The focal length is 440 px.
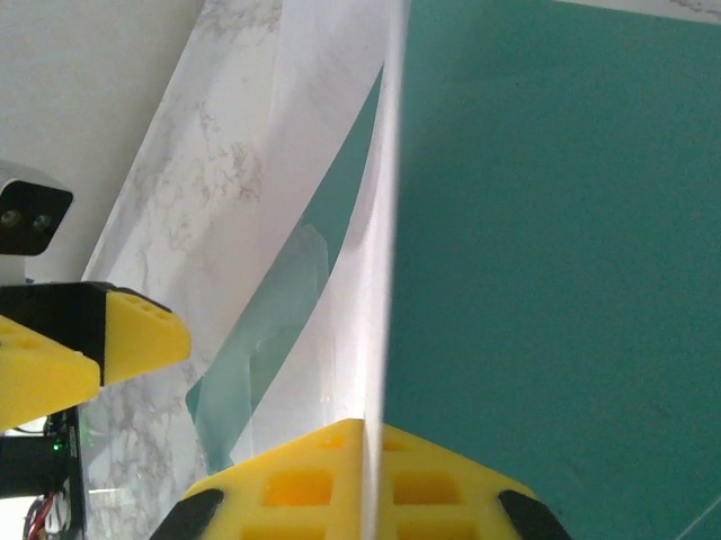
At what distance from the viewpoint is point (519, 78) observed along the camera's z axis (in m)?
0.190

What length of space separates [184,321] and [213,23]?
0.365 meters

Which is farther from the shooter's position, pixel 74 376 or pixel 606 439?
pixel 74 376

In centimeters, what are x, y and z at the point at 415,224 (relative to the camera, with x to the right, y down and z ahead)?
(2.6, -2.3, 21.1)

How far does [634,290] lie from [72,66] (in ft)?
2.242

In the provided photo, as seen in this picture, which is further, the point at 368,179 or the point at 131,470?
the point at 131,470

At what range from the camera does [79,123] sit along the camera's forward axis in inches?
23.62

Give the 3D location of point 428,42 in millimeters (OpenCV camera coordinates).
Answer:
(37, -125, 237)

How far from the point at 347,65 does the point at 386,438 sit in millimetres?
268

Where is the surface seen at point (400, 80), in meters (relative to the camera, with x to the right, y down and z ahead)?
(0.022, -0.108, 0.245)

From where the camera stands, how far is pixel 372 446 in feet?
0.256

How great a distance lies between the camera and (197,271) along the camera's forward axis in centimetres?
37.6

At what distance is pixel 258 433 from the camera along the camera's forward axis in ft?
0.847

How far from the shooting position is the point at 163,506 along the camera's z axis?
1.045 ft

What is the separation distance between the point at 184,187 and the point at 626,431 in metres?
0.430

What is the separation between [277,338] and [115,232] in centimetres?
43.6

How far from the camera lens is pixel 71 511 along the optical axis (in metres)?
0.429

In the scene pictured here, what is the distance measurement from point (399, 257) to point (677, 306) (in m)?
0.113

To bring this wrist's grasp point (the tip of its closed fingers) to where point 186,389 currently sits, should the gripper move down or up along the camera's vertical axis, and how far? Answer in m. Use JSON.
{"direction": "down", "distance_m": 0.053}

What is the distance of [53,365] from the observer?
0.174 m

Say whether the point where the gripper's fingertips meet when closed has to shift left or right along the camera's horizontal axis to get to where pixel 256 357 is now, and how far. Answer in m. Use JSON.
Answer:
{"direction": "left", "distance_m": 0.066}

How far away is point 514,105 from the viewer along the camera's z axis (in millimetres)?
188

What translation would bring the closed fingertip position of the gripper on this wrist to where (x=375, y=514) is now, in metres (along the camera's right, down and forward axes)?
(0.001, -0.004, -0.035)

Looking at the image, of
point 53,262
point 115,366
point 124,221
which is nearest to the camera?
point 115,366

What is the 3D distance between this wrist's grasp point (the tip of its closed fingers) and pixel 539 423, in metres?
0.084

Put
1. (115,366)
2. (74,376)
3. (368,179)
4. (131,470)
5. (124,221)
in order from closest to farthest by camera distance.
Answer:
(74,376) < (368,179) < (115,366) < (131,470) < (124,221)

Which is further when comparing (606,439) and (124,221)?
(124,221)
